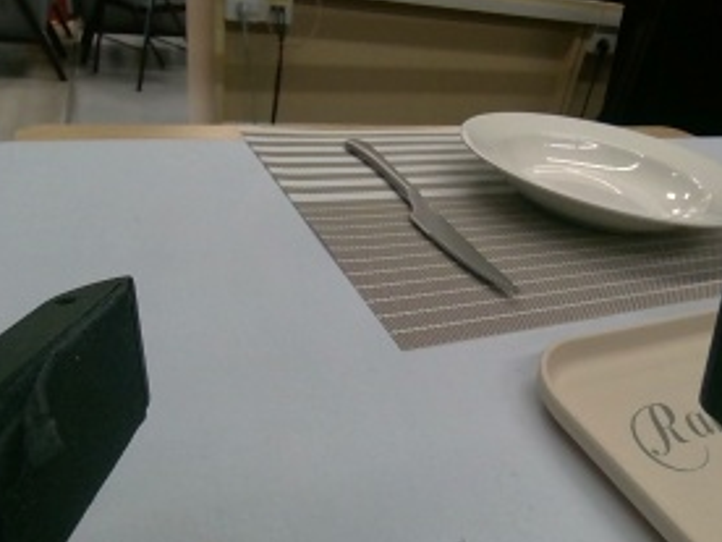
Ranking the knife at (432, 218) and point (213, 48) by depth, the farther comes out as point (213, 48).
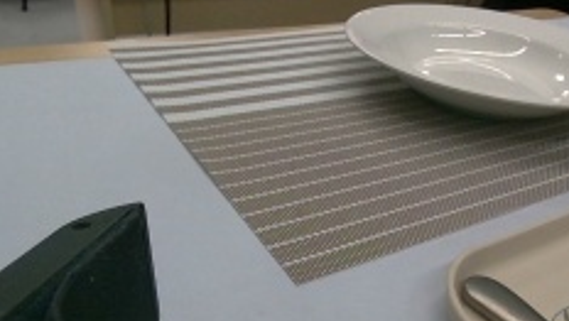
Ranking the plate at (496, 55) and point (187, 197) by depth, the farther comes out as the plate at (496, 55).
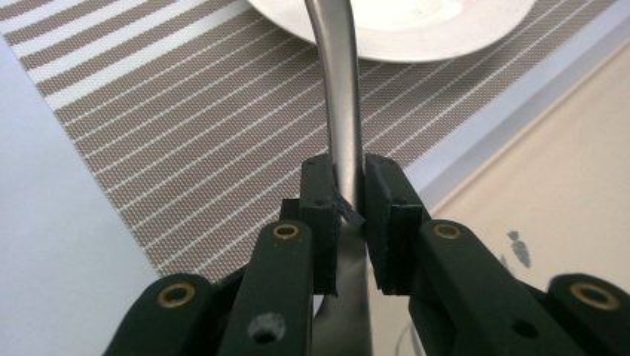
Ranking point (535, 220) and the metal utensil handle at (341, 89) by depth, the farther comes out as point (535, 220).
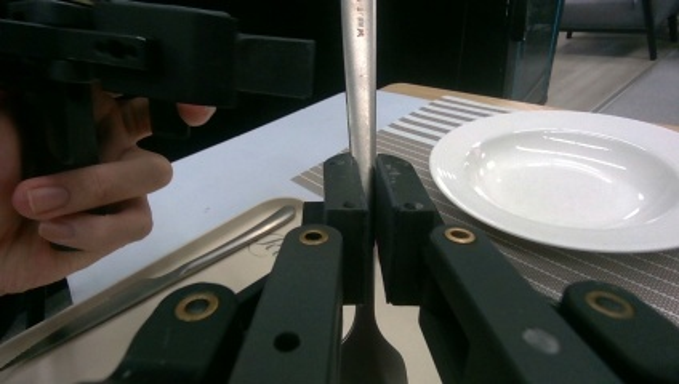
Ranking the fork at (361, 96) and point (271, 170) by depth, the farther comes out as point (271, 170).
